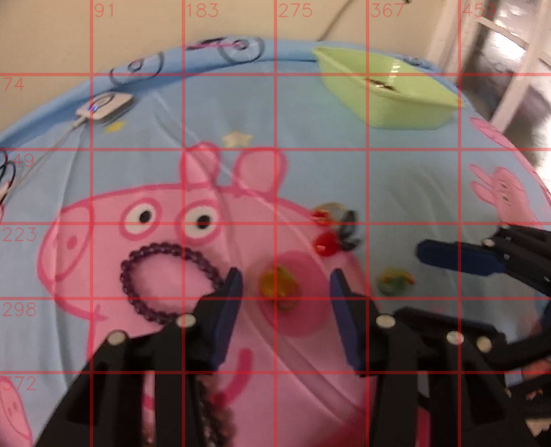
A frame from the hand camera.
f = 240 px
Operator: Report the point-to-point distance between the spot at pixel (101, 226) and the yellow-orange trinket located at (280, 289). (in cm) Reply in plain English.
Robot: The estimated distance from the yellow-orange trinket located at (280, 289) to the spot at pixel (101, 226) is 13.4 centimeters.
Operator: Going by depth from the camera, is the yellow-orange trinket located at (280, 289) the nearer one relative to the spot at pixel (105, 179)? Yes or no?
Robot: yes
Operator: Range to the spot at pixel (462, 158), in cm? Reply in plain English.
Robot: Seen from the camera, the spot at pixel (462, 158) lies at a depth of 22.7 centimeters.
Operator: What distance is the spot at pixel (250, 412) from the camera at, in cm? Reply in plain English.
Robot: The distance between the lens and the spot at pixel (250, 412) is 9.0 centimeters.
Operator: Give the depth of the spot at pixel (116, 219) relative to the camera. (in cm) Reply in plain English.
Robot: Measured from the camera, the spot at pixel (116, 219) is 14.7 centimeters away.
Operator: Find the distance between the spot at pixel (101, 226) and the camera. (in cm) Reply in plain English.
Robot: The depth of the spot at pixel (101, 226) is 14.3 centimeters.
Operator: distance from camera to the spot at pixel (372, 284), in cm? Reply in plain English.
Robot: The spot at pixel (372, 284) sits 13.4 centimeters from the camera.
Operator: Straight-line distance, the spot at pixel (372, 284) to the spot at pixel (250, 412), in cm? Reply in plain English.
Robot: The distance separating the spot at pixel (372, 284) and the spot at pixel (250, 412) is roughly 9.9 centimeters.
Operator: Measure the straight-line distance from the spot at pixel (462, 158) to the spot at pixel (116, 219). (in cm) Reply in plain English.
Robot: The vector from the spot at pixel (462, 158) to the spot at pixel (116, 219) has a length of 36.2 centimeters.
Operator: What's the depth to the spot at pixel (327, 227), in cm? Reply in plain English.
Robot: Looking through the camera, the spot at pixel (327, 227) is about 15.6 centimeters away.
